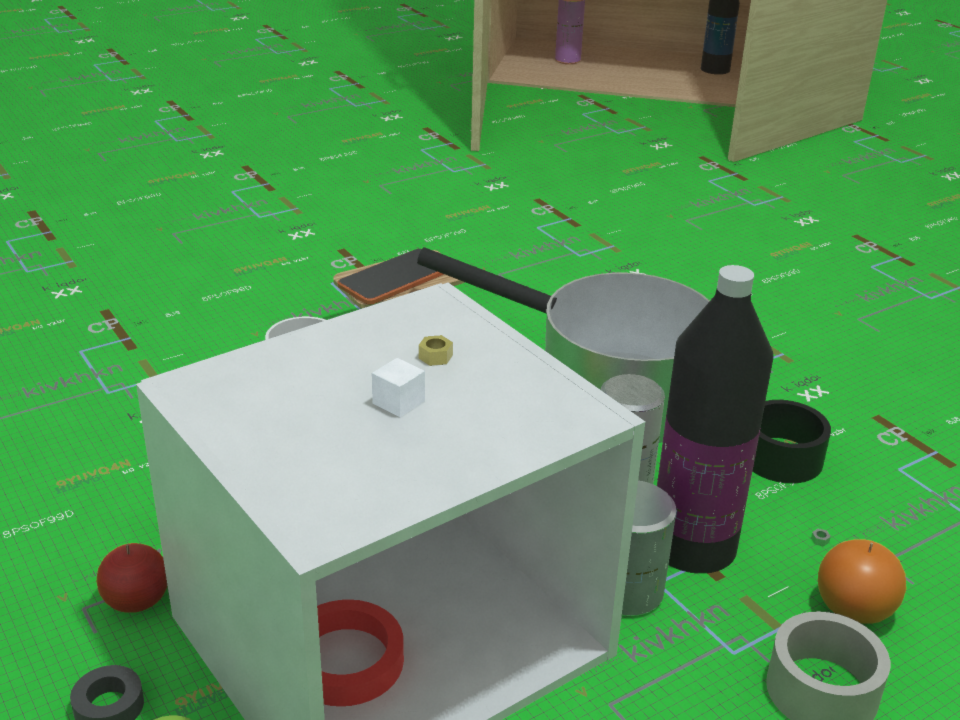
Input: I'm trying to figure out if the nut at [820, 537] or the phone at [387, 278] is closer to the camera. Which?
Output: nut
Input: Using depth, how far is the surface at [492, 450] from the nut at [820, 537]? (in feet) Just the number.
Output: 1.5
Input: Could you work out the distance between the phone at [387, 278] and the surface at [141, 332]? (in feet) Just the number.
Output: 1.1
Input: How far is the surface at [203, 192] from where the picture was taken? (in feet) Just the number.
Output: 6.2
